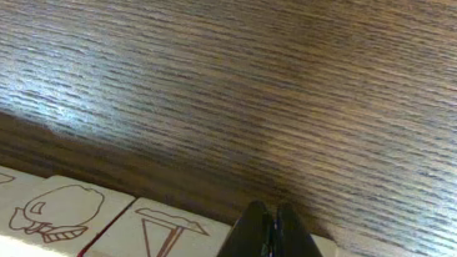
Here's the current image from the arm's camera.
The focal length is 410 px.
After a pan to centre the butterfly block at pixel column 38, row 236 that stops halfway, on which side of centre does the butterfly block at pixel column 38, row 236 remain, left or right?
Answer:
Left
If a crop mistakenly cut the butterfly block at pixel column 38, row 236 out of the photo, which half was removed, right or left?
Answer:
Left
